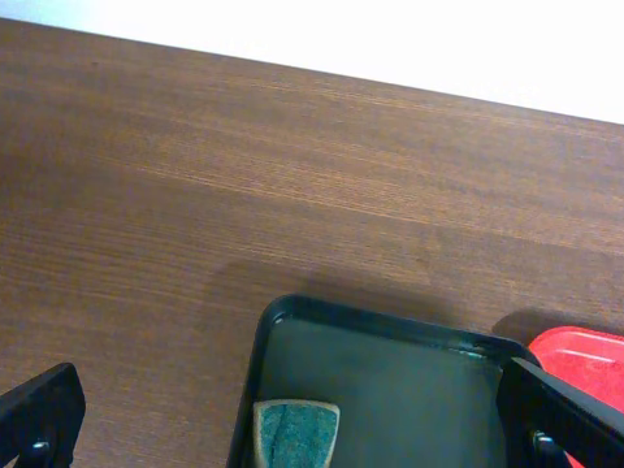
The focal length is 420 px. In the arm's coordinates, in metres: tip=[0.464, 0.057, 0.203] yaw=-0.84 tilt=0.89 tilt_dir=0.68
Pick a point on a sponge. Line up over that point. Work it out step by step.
Sponge: at (295, 433)
Going straight down, the gripper lands at: (272, 414)
Offset right in the image ≈ 0.015 m
Offset up in the image ≈ -0.011 m
Image right, in the arm's axes = (cos(yaw), sin(yaw)) = (cos(-0.84), sin(-0.84)) = (0.667, -0.745)
Image up, in the arm's axes = (-sin(yaw), cos(yaw)) = (0.745, 0.667)
Move = offset right × image right + offset up × image up = 0.015 × (0.667, -0.745) + (-0.011) × (0.745, 0.667) = (0.002, -0.019) m
Target = tip + move = (0.464, 0.057) + (0.002, -0.019) = (0.466, 0.038) m
Length of the move = √(0.002² + (-0.019)²) = 0.019 m
Lined up to begin with (within 0.02 m)? 0.019 < 0.02, so yes
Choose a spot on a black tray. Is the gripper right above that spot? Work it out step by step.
Black tray: at (397, 391)
Going straight down, the gripper lands at: (272, 414)
Offset right in the image ≈ 0.088 m
Offset up in the image ≈ 0.016 m
Image right, in the arm's axes = (cos(yaw), sin(yaw)) = (cos(-0.84), sin(-0.84)) = (0.667, -0.745)
Image up, in the arm's axes = (-sin(yaw), cos(yaw)) = (0.745, 0.667)
Move = offset right × image right + offset up × image up = 0.088 × (0.667, -0.745) + 0.016 × (0.745, 0.667) = (0.071, -0.055) m
Target = tip + move = (0.464, 0.057) + (0.071, -0.055) = (0.535, 0.002) m
Length of the move = √(0.071² + (-0.055)²) = 0.090 m
Lined up (within 0.02 m)? 0.090 ≥ 0.02, so no
